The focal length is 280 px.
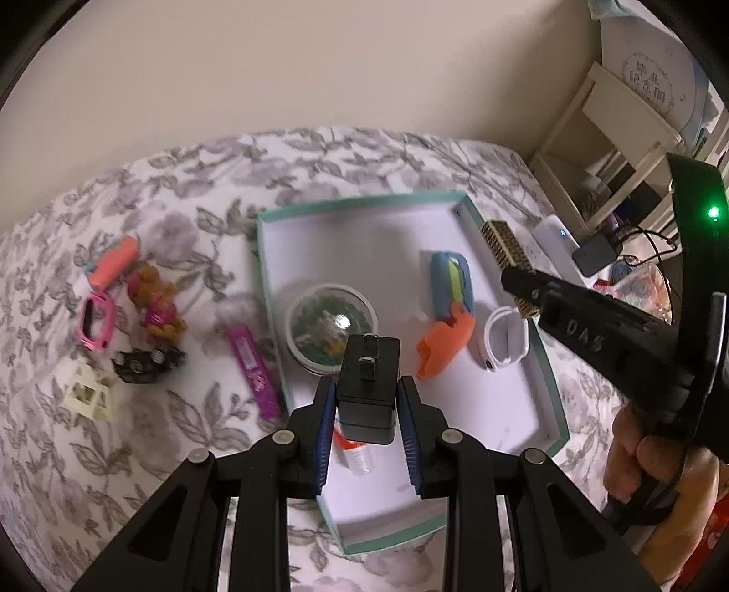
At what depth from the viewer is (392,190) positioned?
31.2cm

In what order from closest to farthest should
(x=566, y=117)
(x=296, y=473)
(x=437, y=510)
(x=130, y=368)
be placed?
(x=296, y=473) → (x=130, y=368) → (x=437, y=510) → (x=566, y=117)

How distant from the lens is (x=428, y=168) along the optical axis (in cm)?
34.5

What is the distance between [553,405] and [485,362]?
0.09 meters

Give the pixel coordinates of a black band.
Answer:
(144, 362)

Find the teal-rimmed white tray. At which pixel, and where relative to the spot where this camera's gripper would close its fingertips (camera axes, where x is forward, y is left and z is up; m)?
(360, 203), offset (0.137, 0.003, 0.145)

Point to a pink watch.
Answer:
(96, 321)

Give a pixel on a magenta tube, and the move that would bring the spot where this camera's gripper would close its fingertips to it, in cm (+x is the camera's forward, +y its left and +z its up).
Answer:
(253, 364), offset (7.5, 8.6, -0.6)

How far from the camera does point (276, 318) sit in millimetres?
229

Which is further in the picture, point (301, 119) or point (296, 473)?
point (301, 119)

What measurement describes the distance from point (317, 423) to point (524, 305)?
15.7 cm

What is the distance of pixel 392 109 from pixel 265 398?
436mm

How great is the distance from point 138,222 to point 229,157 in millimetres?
146

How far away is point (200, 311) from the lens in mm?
223

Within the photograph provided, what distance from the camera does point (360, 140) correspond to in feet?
1.13

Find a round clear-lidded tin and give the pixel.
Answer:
(331, 324)

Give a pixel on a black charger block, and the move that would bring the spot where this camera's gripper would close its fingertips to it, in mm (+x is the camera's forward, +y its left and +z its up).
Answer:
(368, 390), offset (-13, -2, 2)

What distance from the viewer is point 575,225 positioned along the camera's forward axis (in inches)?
15.47

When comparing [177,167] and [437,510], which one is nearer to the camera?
[437,510]

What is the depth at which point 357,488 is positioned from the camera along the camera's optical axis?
0.19 metres

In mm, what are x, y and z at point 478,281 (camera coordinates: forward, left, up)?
(280, -122, 34)

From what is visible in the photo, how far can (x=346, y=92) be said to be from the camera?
1.038 ft

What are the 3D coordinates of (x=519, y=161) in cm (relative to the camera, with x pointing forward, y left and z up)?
(41.3, -29.5, 28.7)
